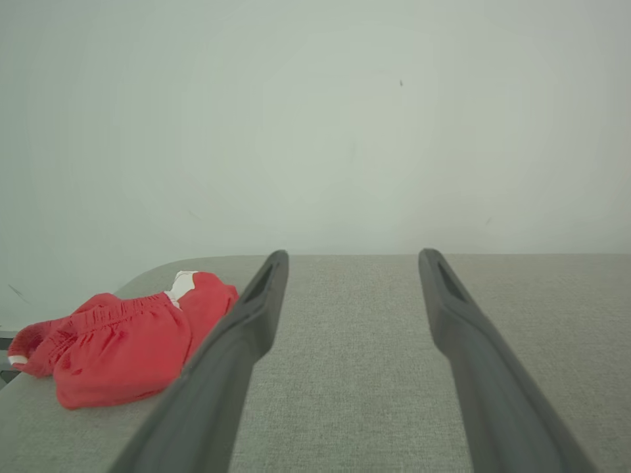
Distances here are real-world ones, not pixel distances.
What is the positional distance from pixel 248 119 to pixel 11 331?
817 mm

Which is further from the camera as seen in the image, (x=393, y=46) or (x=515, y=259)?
(x=393, y=46)

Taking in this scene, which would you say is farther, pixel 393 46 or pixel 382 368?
pixel 393 46

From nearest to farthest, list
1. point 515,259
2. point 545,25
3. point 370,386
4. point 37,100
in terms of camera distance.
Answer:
point 370,386
point 515,259
point 545,25
point 37,100

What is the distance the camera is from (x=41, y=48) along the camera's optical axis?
0.58 m

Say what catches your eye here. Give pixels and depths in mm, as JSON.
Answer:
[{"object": "shorts", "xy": [119, 348], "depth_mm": 251}]

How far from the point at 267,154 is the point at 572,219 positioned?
0.60 meters

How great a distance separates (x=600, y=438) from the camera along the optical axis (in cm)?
18.2

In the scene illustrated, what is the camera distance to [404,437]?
0.20 m

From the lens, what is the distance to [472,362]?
6.7 centimetres

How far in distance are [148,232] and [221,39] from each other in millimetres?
387

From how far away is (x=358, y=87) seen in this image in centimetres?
53.5

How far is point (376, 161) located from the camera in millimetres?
573

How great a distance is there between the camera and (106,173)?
25.38 inches

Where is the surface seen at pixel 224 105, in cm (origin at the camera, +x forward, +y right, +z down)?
(57.3, -15.5, -22.6)

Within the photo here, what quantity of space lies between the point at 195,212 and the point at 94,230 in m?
0.23

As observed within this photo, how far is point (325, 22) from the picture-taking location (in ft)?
1.67

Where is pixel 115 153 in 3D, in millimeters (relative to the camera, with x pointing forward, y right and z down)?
(627, -369, -154)
